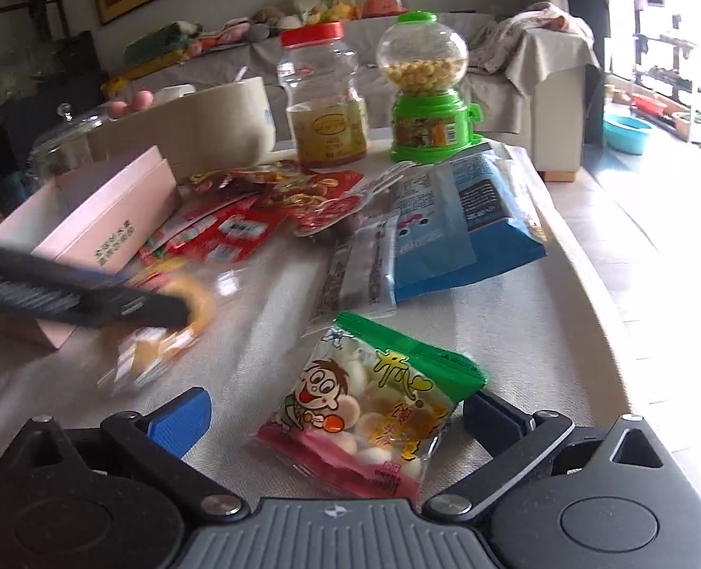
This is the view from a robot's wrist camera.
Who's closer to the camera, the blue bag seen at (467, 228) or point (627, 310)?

blue bag seen at (467, 228)

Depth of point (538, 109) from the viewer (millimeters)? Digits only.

1255

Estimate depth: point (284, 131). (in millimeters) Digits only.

1410

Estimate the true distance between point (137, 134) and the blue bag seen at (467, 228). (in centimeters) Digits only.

37.6

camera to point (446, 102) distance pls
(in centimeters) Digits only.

32.5

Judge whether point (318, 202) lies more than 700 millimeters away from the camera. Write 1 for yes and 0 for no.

0

